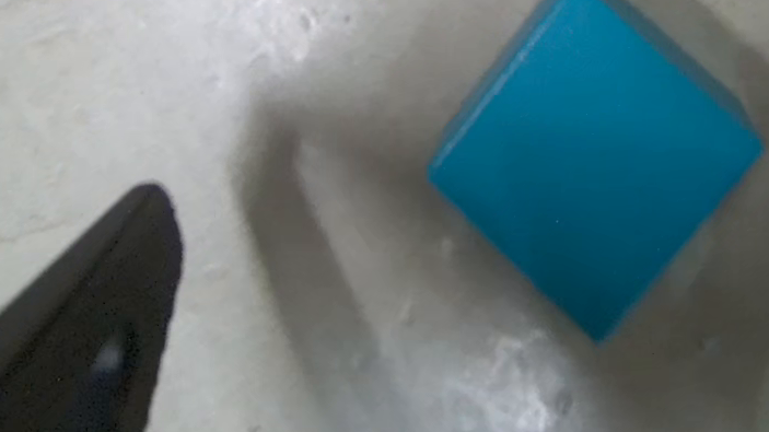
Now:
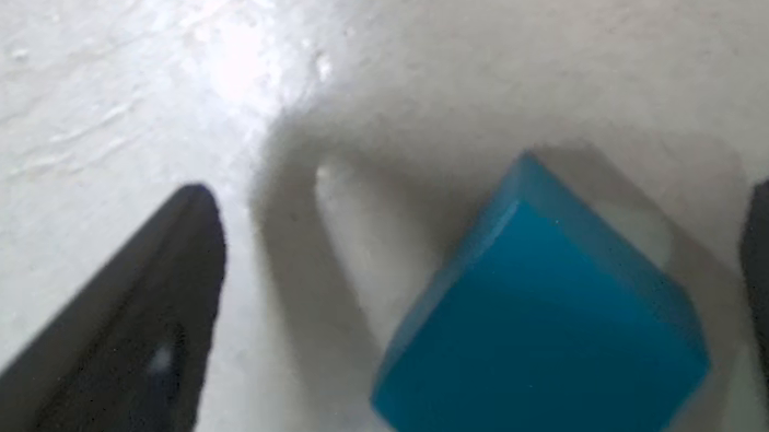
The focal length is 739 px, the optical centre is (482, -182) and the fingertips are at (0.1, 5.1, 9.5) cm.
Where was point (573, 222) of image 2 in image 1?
[625, 23]
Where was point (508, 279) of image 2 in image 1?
[561, 69]
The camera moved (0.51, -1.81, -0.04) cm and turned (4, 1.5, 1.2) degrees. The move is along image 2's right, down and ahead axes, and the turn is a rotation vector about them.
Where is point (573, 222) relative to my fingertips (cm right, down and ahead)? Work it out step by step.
Same point in image 1: (625, 23)
Lens distortion: small, but non-square pixels can throw off triangulation
Depth ≈ 9.4 cm
Right of the camera ≈ 1.2 cm
Down from the camera ≈ 4.8 cm
Offset = (right, down, depth) − fingertips = (1.2, 4.8, 9.4) − (0.1, 5.1, 9.5) = (1.1, -0.3, -0.1) cm
Between the fingers? yes
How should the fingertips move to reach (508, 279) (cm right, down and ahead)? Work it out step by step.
Same point in image 1: (561, 69)
Lens distortion: small, but non-square pixels can throw off triangulation
Depth ≈ 8.9 cm
Right of the camera ≈ 0.3 cm
Down from the camera ≈ 5.2 cm
Offset = (right, down, depth) − fingertips = (0.3, 5.2, 8.9) − (0.1, 5.1, 9.5) = (0.2, 0.1, -0.6) cm
Between the fingers? yes
